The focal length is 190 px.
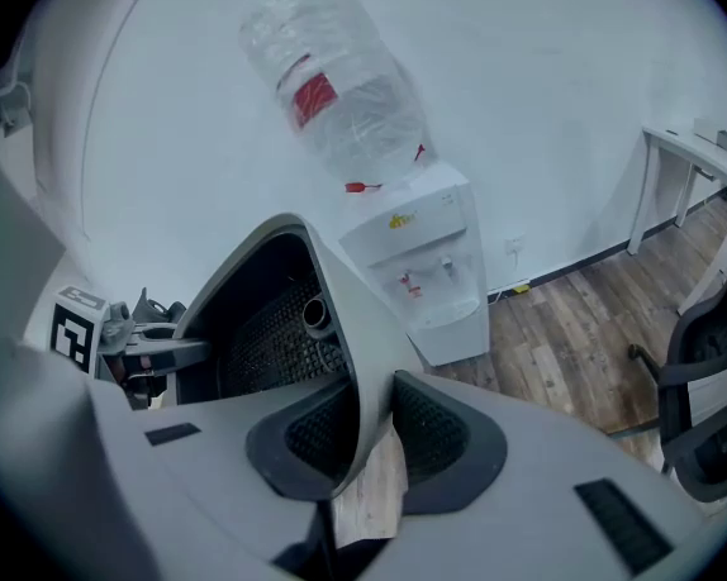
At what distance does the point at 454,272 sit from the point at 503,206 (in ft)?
1.31

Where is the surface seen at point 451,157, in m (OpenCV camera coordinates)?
(0.276, -0.425, 0.491)

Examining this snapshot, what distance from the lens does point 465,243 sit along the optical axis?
39.8 cm

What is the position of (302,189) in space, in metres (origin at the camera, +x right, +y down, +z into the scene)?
(-0.224, -0.356, 0.616)

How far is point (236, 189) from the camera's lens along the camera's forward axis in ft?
2.04

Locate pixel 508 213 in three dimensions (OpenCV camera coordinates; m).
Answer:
(0.564, -0.298, 0.591)

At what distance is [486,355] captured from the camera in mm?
812

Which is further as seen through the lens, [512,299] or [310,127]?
[512,299]

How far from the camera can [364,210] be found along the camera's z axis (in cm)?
39.5

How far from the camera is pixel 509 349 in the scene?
762 millimetres

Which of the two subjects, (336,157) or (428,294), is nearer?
(336,157)

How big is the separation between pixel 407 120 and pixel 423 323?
0.56m

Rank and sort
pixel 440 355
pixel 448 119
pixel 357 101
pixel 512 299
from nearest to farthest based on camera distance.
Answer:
pixel 357 101 → pixel 448 119 → pixel 440 355 → pixel 512 299

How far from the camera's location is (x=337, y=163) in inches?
13.68

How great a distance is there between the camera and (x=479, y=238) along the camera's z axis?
0.38 metres

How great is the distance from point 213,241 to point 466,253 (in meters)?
1.07

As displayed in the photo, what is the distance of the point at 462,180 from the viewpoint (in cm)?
30.1

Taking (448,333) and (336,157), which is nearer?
(336,157)

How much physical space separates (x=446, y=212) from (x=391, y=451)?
3.138ft

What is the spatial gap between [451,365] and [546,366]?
45.6cm

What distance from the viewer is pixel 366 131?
272mm

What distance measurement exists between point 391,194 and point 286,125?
17.47 inches

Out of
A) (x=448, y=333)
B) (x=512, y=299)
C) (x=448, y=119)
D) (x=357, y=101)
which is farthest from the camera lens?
(x=512, y=299)
